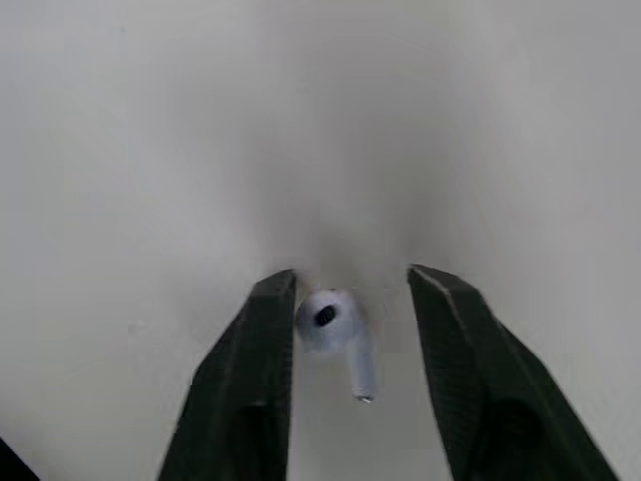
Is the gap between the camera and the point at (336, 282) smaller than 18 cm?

yes

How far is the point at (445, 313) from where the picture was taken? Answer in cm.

Approximately 7.4 cm.

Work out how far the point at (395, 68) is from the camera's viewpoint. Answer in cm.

Roughly 9.5 cm from the viewpoint.

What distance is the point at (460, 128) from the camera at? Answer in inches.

Its depth is about 3.9 in.

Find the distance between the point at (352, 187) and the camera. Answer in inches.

I'd say 3.9 in.

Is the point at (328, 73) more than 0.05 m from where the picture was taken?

yes

